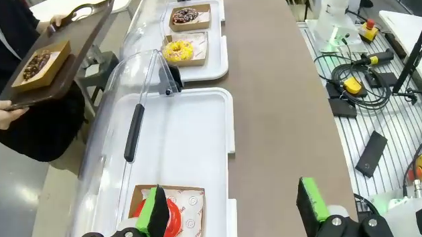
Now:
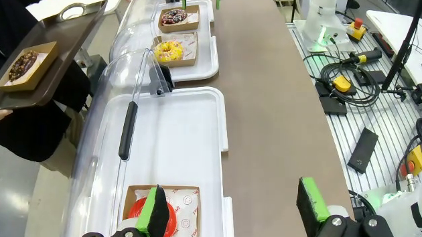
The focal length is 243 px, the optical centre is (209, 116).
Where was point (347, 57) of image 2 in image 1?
[359, 59]
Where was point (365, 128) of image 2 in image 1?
[374, 132]
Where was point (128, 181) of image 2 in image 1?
[134, 181]
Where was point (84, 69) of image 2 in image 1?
[96, 65]
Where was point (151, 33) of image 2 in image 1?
[160, 33]
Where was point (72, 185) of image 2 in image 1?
[79, 182]
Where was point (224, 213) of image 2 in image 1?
[228, 215]
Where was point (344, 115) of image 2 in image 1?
[354, 117]
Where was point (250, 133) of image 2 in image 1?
[258, 135]
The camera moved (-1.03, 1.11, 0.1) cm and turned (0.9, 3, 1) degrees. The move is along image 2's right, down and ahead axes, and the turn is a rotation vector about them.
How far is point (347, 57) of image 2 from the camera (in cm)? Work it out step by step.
Match in image 1: (359, 59)
Lens distortion: too large to triangulate
Estimated depth ~ 86.3 cm
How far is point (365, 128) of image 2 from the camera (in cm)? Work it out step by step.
Match in image 1: (374, 132)
Lens distortion: too large to triangulate
Estimated depth ~ 66.0 cm
